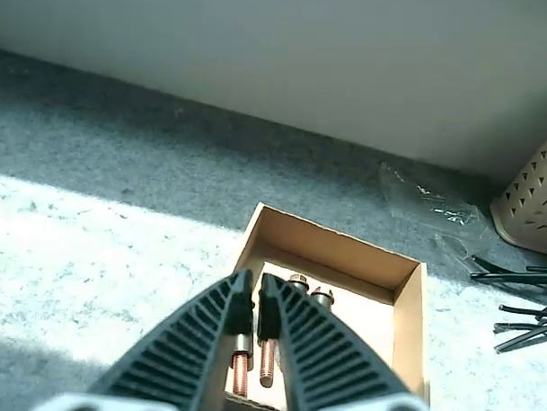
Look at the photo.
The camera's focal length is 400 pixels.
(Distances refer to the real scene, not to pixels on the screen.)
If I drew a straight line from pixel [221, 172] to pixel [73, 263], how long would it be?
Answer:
The distance from pixel [221, 172] to pixel [73, 263] is 17.1 cm.
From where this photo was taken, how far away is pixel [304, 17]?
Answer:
The range from the camera to pixel [304, 17] is 42.9 cm.
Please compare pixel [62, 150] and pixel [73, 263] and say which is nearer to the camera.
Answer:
Of pixel [62, 150] and pixel [73, 263], the one in front from the camera's view is pixel [73, 263].
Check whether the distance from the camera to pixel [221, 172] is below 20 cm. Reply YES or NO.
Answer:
NO
